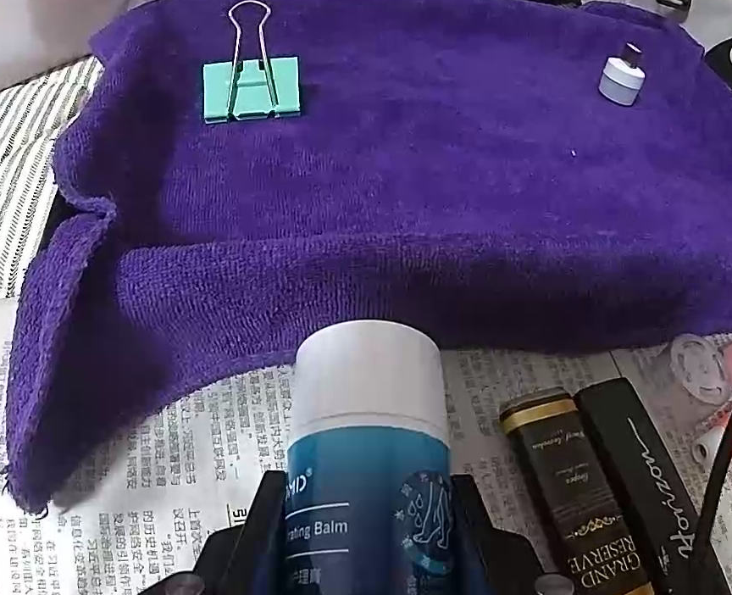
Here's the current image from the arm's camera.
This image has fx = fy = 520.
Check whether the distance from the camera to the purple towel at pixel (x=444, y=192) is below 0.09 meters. No
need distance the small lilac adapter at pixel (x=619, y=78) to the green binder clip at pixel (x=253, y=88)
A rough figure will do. 0.19 meters
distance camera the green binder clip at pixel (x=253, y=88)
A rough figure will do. 0.21 meters
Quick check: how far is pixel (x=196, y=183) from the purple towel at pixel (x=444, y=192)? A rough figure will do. 0.09 meters
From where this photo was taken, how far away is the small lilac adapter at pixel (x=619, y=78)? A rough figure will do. 0.25 meters
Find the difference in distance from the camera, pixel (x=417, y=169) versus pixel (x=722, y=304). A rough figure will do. 0.05 meters
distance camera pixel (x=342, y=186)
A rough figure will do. 0.19 meters
